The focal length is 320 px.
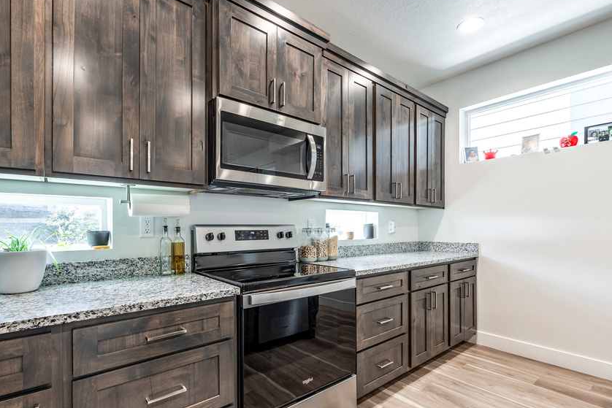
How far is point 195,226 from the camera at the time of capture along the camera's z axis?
1935 mm

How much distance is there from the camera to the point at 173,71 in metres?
1.60

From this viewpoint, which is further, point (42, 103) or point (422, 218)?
point (422, 218)

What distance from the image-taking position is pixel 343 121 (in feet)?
8.04

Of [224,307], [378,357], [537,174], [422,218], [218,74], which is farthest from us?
[422,218]

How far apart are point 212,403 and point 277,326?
414 millimetres

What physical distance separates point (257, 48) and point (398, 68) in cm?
198

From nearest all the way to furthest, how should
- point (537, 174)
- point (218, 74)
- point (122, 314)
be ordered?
point (122, 314)
point (218, 74)
point (537, 174)

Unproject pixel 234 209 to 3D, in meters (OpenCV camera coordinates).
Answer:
(-0.49, 0.04, 2.16)

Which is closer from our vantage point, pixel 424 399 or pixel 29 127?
pixel 29 127

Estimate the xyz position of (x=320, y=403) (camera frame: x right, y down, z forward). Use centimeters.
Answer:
(8, 109, 171)

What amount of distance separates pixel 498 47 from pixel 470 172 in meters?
1.15

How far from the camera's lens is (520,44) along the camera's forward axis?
2935 mm

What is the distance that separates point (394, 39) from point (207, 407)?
292 cm

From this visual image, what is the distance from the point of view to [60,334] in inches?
39.9

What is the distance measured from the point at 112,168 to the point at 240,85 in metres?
0.78

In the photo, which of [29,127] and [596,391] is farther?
[596,391]

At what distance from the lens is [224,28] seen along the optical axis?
5.60 feet

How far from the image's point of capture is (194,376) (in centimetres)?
128

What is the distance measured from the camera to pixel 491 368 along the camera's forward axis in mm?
2628

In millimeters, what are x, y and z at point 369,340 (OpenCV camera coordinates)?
(412, 895, 2068)

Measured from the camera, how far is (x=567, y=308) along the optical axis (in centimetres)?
270

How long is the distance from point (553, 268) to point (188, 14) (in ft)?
11.0
